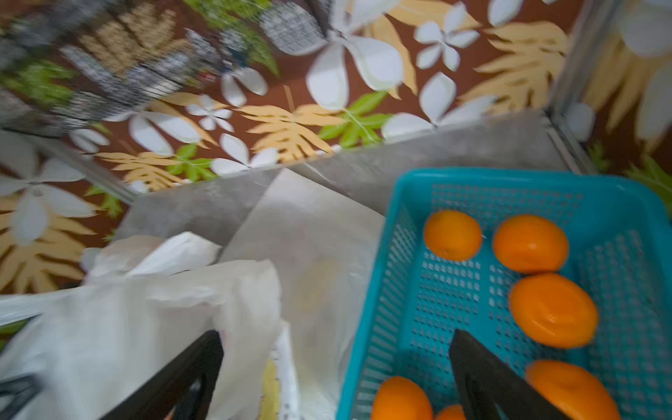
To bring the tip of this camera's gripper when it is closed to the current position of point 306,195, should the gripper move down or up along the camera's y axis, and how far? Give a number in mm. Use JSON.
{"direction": "up", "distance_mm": 78}

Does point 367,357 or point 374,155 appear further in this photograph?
point 374,155

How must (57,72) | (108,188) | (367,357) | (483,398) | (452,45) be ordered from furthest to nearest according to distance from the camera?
(108,188) → (57,72) → (452,45) → (367,357) → (483,398)

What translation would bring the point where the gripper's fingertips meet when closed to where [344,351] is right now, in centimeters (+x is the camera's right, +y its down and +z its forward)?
(1.5, 14.2, 24.7)

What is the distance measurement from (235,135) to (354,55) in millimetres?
344

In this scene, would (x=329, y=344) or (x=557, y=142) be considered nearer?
(x=329, y=344)

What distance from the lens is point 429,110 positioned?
19.88 inches

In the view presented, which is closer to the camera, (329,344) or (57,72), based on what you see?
(329,344)

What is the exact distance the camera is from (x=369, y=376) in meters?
0.263

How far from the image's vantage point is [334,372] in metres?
0.334

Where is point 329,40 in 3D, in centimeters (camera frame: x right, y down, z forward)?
(-0.8, -27.6, 41.2)

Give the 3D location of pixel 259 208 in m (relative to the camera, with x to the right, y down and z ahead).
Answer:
(-0.167, -0.003, 0.528)

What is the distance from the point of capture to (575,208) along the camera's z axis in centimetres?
27.5

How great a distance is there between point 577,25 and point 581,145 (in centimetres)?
18.6

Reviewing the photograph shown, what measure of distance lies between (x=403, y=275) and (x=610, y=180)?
24.3 cm

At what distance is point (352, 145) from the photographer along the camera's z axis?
1.954 feet

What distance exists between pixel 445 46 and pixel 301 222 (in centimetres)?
39.2

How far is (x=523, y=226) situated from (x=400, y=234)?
148 millimetres

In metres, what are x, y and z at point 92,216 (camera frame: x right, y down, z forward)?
(-0.741, 0.020, 0.719)

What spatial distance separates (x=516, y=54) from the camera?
0.410 meters

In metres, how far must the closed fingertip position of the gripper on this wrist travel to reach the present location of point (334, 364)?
0.290

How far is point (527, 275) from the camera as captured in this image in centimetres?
31.8

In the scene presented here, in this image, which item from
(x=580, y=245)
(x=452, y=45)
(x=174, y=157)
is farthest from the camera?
(x=174, y=157)

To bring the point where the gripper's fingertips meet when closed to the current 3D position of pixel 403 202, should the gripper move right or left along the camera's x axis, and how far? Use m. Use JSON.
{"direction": "right", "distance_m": 0.100}

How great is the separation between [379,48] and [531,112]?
1.083ft

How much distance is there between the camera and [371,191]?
486 mm

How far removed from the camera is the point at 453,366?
3.73 inches
